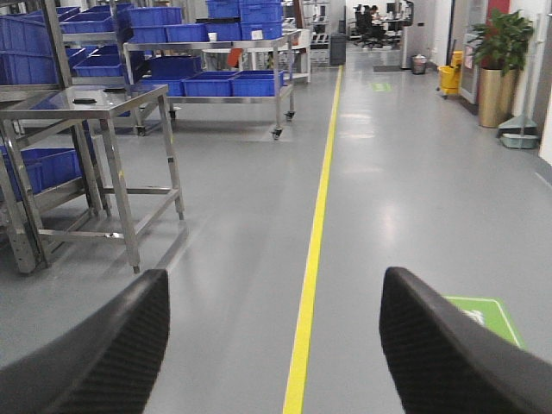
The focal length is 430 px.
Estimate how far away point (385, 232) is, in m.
2.297
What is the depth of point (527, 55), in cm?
369.1
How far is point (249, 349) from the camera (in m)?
1.548
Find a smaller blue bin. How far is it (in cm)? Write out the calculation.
Position in the image: (192, 32)
Endpoints: (166, 32), (207, 32)
Apparent size = 207 − 166 = 41 px
True size ≈ 39.2 cm
Depth = focal length × true size / apparent size = 430 × 39.2 / 41 = 411.1 cm
